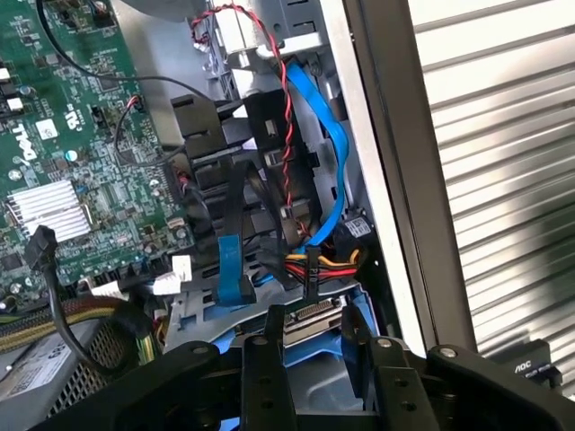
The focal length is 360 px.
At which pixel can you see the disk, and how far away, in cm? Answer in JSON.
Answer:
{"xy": [310, 314], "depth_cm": 19.2}

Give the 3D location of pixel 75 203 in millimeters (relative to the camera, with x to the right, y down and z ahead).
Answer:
(-163, -12, 270)

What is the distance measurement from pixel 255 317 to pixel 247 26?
0.14 metres

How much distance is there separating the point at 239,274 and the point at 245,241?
0.406 ft

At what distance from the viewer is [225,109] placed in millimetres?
217

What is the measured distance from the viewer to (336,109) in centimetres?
16.8

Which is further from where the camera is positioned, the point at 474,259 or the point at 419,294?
the point at 474,259

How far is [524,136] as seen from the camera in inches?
15.30

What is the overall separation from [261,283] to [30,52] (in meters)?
0.24

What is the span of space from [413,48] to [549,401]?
0.15 metres

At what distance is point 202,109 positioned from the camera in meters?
0.22

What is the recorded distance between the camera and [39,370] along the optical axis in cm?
20.9

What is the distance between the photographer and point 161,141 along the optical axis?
0.946 ft

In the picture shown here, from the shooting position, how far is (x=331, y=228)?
0.715ft

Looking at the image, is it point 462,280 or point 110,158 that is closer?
point 462,280

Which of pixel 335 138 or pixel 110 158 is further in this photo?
pixel 110 158

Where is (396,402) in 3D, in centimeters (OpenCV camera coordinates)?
(2.4, 4.0, 7.6)

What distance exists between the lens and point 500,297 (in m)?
0.42
